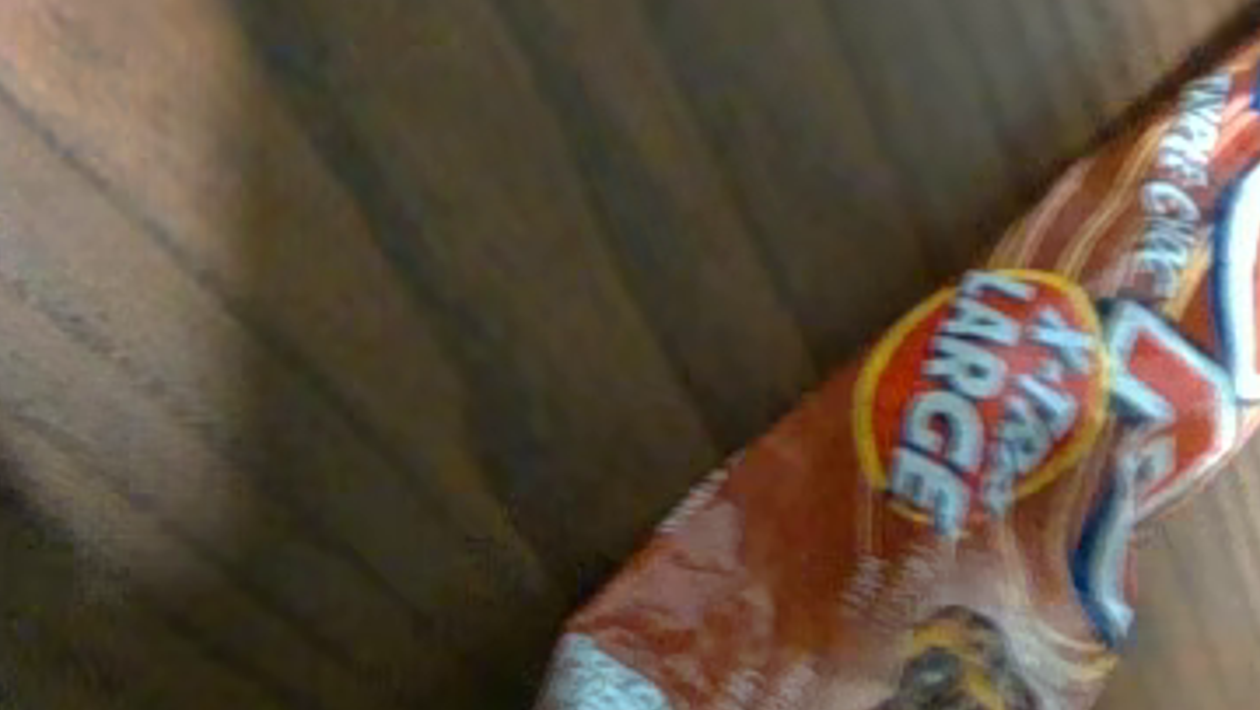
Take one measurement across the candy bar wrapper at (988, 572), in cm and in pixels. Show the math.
True size ≈ 3.9 cm
Edges: (805, 400), (1103, 680)
Apparent size = √((1103 - 805)² + (680 - 400)²) = 409 px
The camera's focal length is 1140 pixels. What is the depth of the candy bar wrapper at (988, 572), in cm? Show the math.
Depth = focal length × true size / apparent size = 1140 × 3.9 / 409 = 10.9 cm
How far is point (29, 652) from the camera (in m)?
0.08
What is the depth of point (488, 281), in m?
0.09
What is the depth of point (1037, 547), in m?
0.10
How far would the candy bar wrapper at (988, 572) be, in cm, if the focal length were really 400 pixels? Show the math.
Depth = focal length × true size / apparent size = 400 × 3.9 / 409 = 3.8 cm
